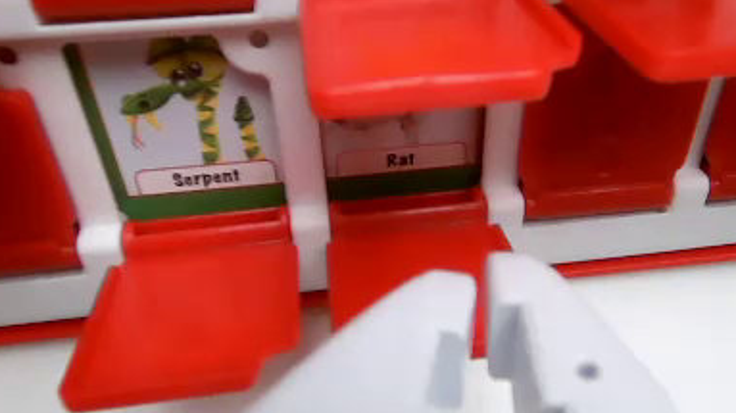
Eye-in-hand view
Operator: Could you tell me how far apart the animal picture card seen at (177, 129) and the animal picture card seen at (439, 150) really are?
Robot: 4.0 cm
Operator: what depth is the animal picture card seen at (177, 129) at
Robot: 10.0 cm
